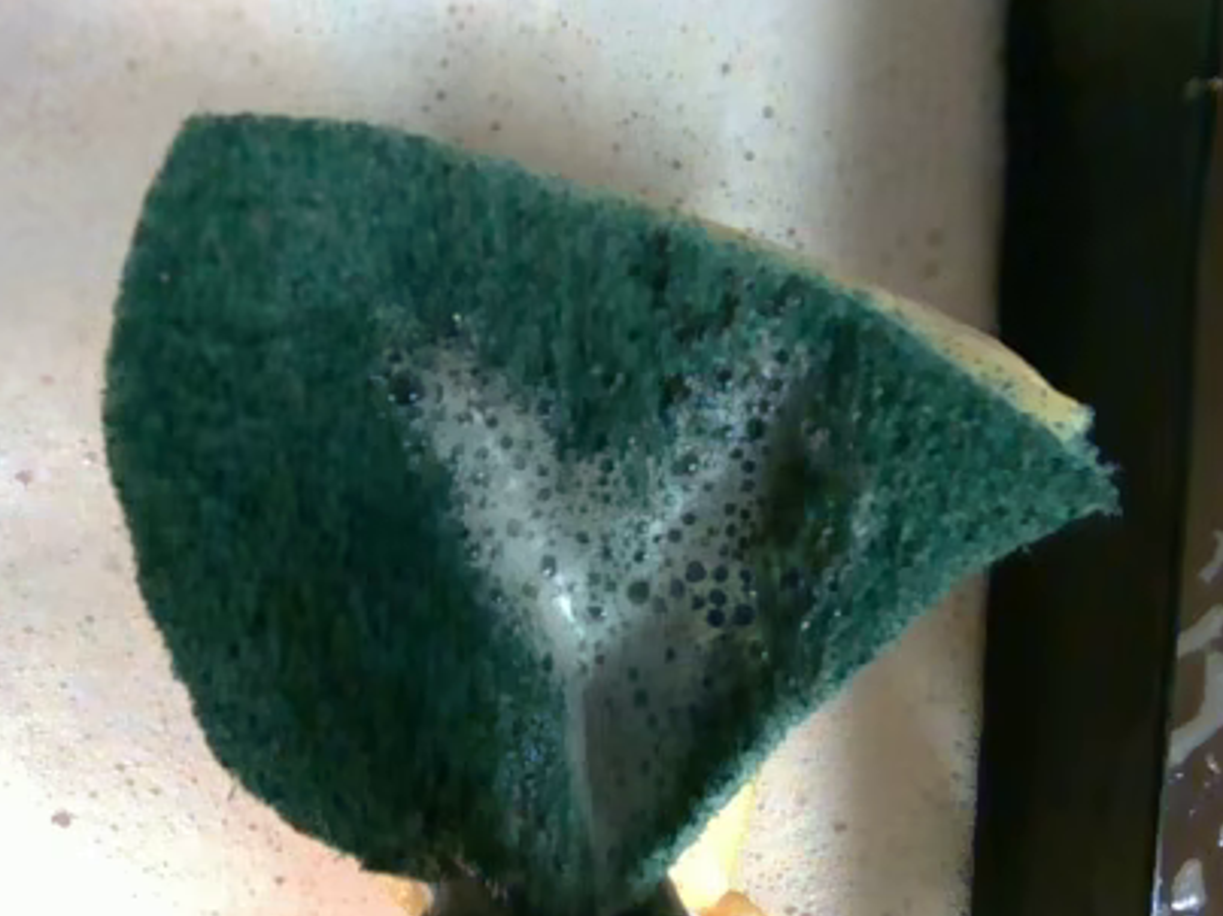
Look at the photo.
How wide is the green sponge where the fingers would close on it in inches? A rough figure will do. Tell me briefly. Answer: Something like 3 inches.
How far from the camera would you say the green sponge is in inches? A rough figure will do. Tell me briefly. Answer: 3 inches.
